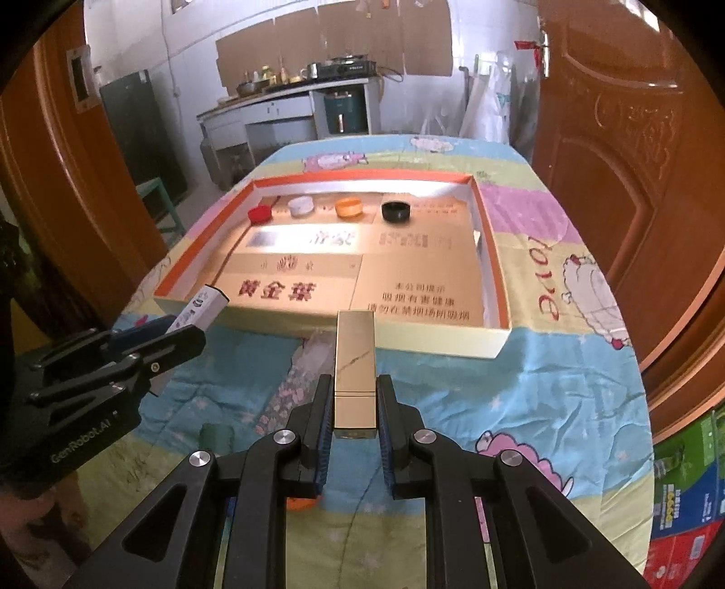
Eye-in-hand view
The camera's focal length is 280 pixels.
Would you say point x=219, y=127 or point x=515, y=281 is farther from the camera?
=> point x=219, y=127
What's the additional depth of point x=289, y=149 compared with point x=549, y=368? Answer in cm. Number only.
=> 38.7
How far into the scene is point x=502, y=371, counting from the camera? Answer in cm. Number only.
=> 16.7
